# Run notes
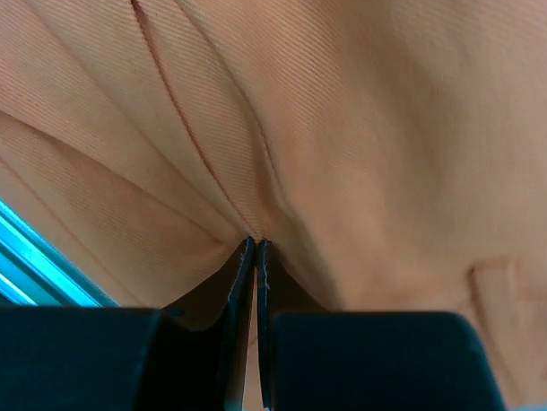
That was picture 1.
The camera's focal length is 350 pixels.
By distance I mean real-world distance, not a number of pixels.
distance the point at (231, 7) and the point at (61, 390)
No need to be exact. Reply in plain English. About 10 centimeters apart.
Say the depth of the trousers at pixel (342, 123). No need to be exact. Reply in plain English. 12 centimeters.
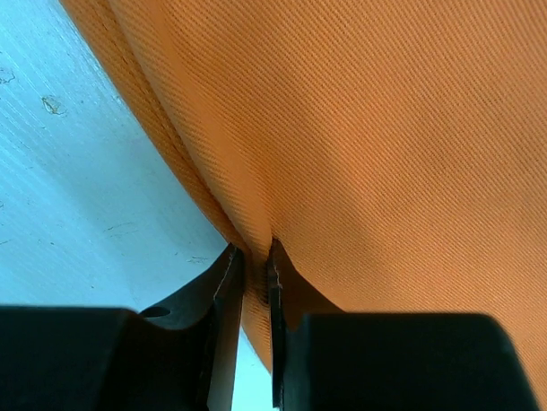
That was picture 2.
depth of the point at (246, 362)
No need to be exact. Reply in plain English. Its depth is about 19 centimeters.
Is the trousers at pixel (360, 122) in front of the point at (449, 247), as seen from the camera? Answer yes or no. yes
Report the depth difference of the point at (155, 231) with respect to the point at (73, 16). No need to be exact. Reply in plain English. Something like 5 centimeters.
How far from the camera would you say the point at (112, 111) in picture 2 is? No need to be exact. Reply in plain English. 11 centimeters or so.
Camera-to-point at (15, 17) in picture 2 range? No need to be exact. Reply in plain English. 10 centimeters.
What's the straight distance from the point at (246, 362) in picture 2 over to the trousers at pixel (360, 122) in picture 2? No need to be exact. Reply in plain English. My estimate is 15 centimeters.
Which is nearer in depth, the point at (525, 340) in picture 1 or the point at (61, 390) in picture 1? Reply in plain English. The nearer one is the point at (61, 390) in picture 1.
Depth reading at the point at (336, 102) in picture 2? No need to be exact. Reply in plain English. 12 centimeters from the camera.
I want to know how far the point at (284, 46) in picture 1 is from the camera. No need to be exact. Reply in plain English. Somewhere near 11 centimeters.
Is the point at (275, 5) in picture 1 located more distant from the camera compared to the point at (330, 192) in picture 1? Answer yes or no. no
